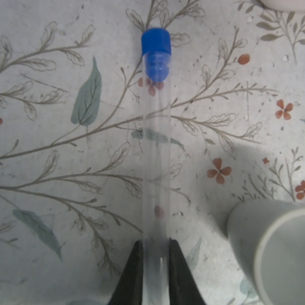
Report the depth value at point x=8, y=126. Give it in cm. Roughly is fine. Return JSON.
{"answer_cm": 9}

At what distance from the camera does point x=278, y=112 appear (cm)? Roughly is fine. Return JSON.
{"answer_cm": 10}

Find out if point x=202, y=36 is farther than 5cm from the camera
Return JSON.
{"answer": true}

